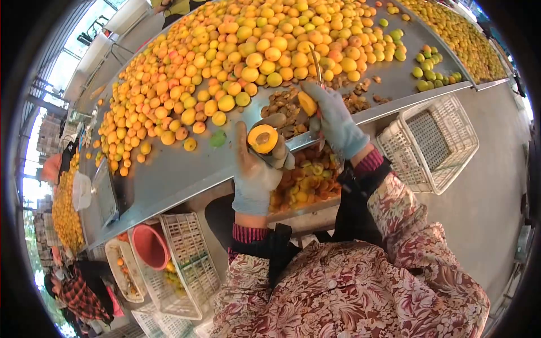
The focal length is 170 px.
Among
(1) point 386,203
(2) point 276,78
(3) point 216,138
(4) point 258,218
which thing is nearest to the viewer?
(1) point 386,203

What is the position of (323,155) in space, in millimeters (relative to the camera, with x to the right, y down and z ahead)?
(195, -103, 703)

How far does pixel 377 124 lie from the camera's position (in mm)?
710

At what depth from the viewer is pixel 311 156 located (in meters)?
0.715

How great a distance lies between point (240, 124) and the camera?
254 millimetres

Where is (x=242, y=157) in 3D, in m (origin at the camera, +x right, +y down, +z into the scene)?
(-0.051, -0.033, 0.251)

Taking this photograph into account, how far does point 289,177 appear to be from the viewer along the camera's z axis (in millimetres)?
630

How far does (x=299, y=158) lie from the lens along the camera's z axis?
678 mm

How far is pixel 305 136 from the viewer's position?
0.362m

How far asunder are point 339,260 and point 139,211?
2.891 ft

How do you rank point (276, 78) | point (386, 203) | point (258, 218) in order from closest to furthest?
point (386, 203) < point (258, 218) < point (276, 78)

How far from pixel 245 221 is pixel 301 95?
0.230m

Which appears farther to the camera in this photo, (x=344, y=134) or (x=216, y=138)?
(x=216, y=138)

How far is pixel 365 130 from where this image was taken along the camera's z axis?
0.717m

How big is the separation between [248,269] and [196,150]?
1.187ft

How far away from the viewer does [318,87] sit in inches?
9.33

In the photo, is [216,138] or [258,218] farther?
[216,138]

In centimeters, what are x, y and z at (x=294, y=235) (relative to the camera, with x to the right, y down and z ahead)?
(9.1, 28.6, 86.2)

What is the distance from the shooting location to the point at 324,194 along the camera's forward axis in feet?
2.074

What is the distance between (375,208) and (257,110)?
14.97 inches

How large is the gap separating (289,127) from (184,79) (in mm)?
395

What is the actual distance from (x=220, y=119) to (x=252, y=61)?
0.589 feet
